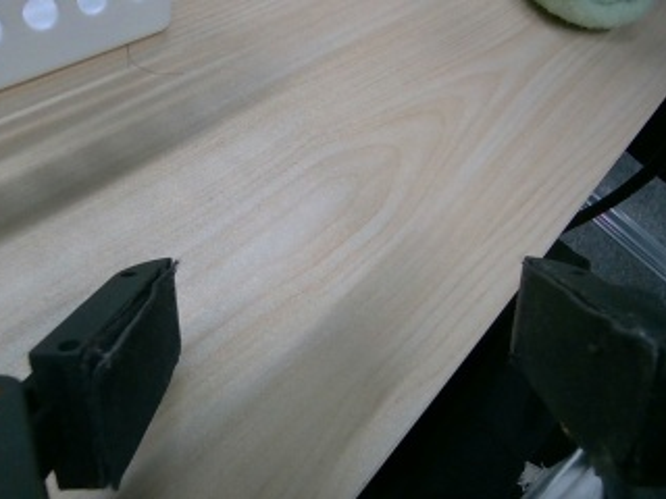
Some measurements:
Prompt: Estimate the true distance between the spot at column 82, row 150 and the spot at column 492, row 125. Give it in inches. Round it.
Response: 6 in

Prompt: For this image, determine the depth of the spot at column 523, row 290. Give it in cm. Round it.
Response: 10 cm

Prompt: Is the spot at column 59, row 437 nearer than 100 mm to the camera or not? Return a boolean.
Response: True

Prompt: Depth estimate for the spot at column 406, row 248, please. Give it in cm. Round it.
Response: 14 cm

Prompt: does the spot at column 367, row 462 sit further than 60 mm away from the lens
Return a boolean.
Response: True

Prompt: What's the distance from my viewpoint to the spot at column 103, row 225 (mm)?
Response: 118 mm

